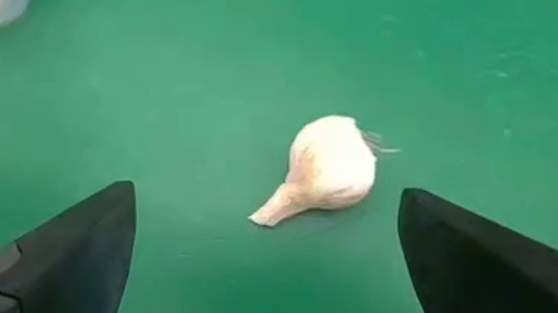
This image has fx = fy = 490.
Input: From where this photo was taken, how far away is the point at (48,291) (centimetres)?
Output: The depth is 6.2 cm.
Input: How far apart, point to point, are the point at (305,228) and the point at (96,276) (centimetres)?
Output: Just about 19.5 cm.
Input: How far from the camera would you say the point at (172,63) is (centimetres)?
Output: Roughly 28.2 cm.
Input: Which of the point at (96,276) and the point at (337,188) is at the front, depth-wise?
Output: Looks like the point at (96,276).
